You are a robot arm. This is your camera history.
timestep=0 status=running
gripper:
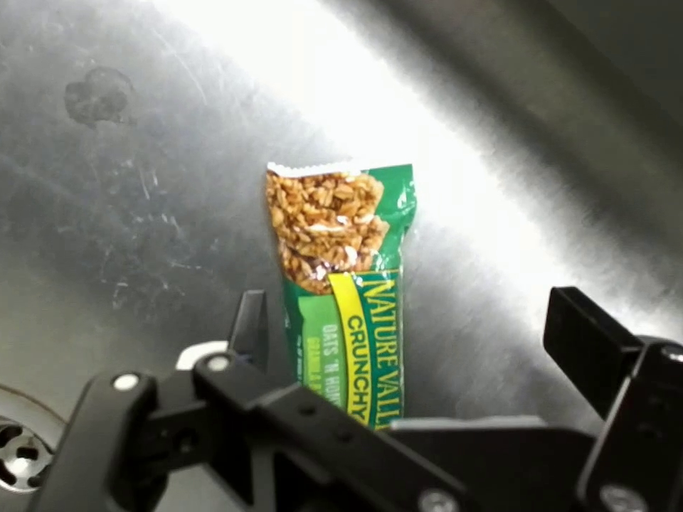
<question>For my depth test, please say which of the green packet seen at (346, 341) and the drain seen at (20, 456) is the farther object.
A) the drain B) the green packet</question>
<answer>A</answer>
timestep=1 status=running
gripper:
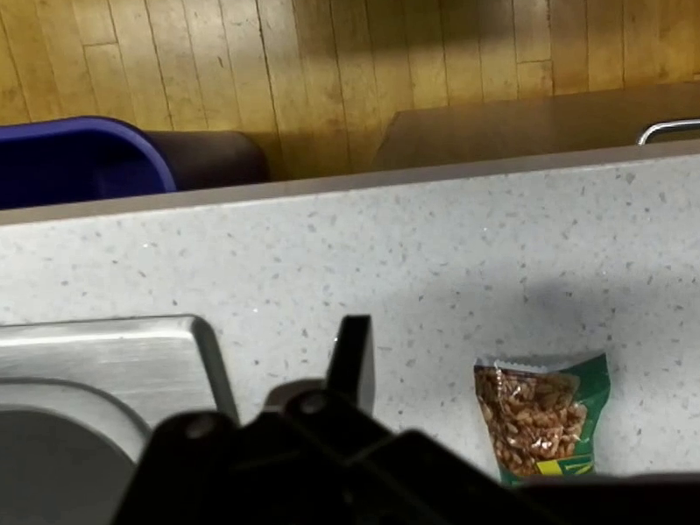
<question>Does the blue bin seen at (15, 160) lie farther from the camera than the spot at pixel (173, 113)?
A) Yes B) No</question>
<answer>B</answer>
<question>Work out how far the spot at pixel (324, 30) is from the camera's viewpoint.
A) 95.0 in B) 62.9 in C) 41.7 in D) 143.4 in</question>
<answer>C</answer>
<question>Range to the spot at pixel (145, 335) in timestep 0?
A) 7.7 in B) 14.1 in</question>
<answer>A</answer>
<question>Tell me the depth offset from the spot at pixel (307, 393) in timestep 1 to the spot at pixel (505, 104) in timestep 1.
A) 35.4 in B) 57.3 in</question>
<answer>A</answer>
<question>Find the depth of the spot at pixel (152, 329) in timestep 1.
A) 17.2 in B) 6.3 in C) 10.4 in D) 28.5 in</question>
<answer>C</answer>
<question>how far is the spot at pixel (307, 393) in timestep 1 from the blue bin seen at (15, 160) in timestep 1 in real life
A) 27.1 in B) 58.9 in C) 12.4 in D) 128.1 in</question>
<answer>A</answer>
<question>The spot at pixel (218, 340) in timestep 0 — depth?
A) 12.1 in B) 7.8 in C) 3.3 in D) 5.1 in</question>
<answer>B</answer>
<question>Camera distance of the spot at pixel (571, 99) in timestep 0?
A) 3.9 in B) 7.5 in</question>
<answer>B</answer>
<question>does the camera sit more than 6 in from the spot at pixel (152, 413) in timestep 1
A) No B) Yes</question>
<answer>B</answer>
